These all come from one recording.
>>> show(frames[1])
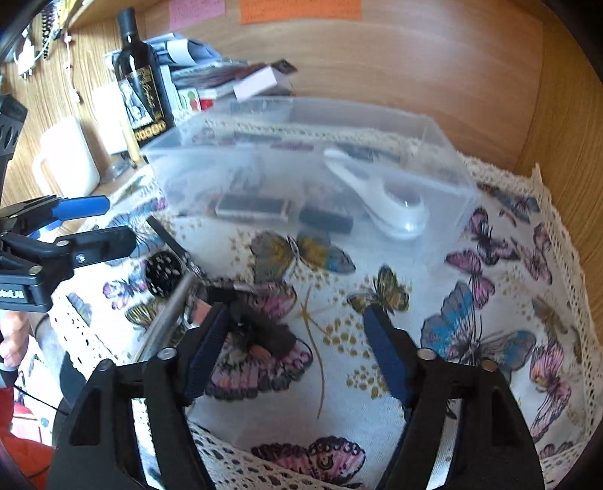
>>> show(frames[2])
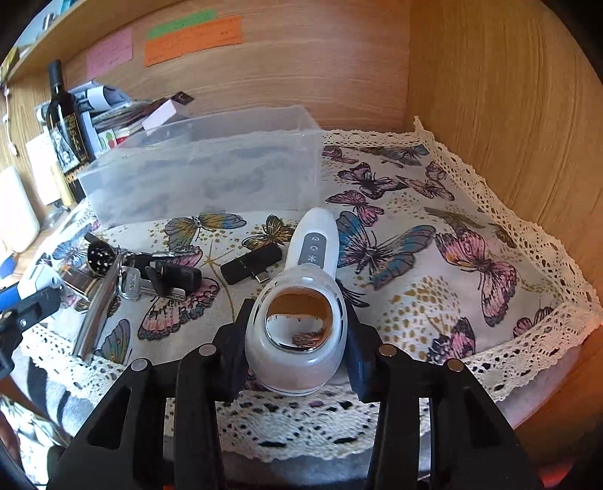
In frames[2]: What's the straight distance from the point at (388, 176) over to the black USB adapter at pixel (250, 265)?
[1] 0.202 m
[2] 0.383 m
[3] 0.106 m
[1]
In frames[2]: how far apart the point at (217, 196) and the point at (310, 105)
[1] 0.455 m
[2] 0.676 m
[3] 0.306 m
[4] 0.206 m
[3]
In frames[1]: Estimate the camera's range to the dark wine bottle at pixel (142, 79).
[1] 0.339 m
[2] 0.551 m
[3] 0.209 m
[3]
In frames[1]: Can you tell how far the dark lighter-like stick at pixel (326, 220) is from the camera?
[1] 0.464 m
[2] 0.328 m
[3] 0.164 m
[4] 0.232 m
[3]
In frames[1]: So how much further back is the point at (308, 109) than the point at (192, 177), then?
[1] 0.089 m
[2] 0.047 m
[1]
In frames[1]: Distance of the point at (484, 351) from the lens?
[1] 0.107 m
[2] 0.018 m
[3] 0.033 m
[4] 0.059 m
[1]
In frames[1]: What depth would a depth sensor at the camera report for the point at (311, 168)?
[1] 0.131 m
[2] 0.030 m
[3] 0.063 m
[1]
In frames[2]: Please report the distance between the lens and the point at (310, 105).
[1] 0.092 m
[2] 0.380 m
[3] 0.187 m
[2]
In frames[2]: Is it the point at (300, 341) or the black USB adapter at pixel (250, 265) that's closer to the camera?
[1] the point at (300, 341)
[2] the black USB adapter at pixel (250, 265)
[1]
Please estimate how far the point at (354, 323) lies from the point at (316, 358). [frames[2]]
0.024 m
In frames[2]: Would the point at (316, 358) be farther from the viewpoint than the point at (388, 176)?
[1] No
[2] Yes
[1]
